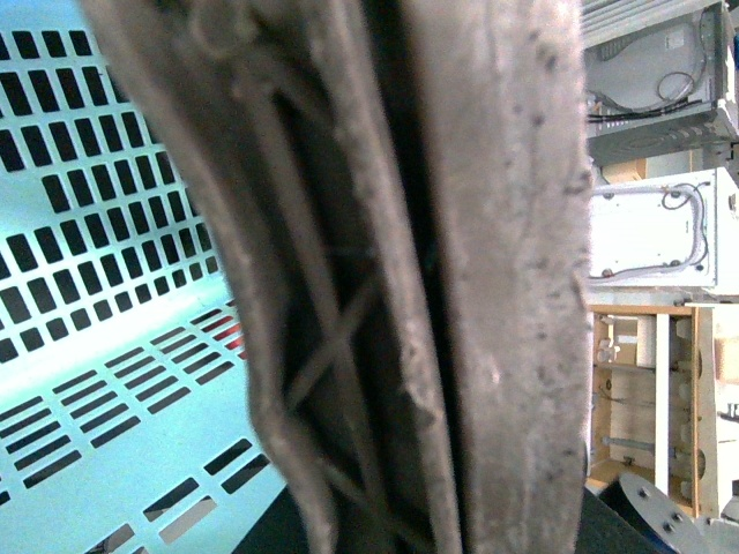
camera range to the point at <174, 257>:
32 centimeters.
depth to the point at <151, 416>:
24 centimeters.
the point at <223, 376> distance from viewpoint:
27 centimeters.
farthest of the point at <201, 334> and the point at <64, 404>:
The point at <201, 334>.
